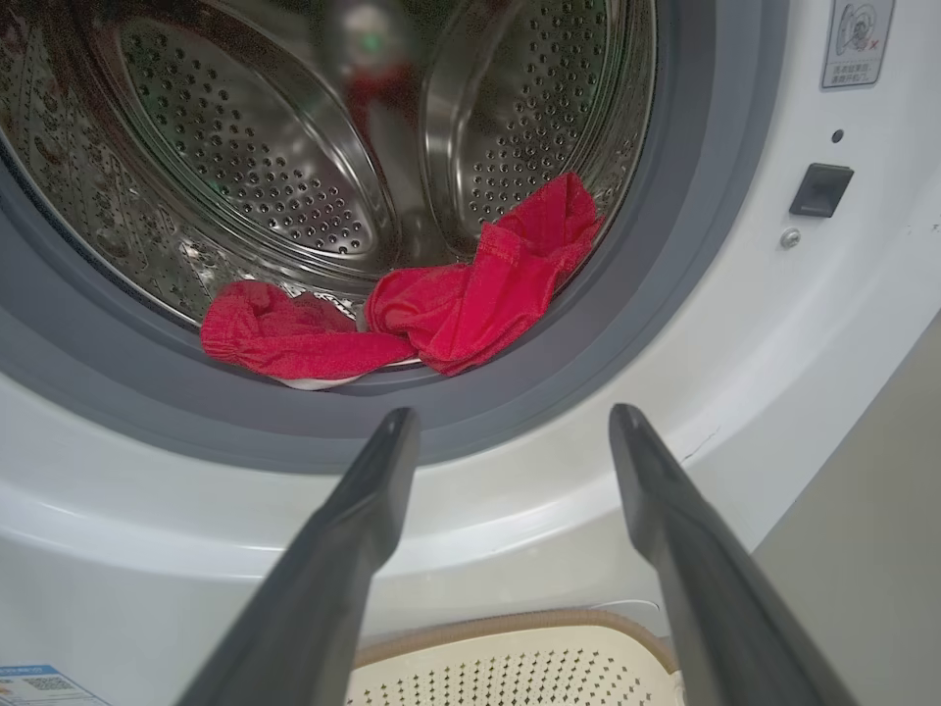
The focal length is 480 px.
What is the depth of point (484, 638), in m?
0.356
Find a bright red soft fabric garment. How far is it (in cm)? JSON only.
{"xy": [274, 334], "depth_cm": 26.5}
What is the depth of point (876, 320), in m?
0.223
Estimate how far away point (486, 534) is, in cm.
29.5
